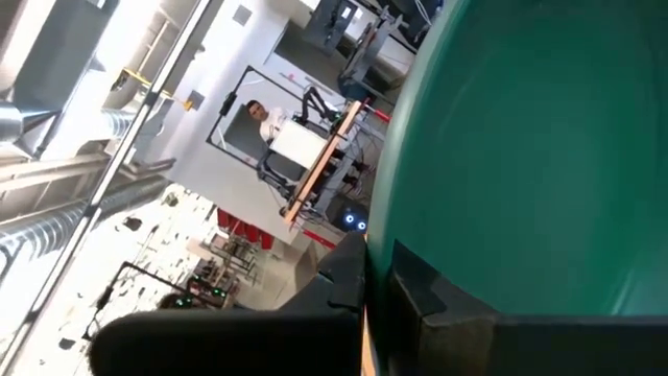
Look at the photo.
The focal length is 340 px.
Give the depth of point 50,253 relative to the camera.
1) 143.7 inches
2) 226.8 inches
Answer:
1) 143.7 inches
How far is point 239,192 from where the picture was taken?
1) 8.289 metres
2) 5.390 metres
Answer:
2) 5.390 metres
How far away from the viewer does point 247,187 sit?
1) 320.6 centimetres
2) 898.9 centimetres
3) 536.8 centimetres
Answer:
3) 536.8 centimetres
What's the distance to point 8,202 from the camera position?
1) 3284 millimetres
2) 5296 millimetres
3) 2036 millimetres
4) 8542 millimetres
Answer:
1) 3284 millimetres
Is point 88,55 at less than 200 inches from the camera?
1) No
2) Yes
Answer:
2) Yes
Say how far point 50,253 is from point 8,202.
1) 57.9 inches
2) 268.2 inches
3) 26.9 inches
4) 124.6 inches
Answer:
3) 26.9 inches
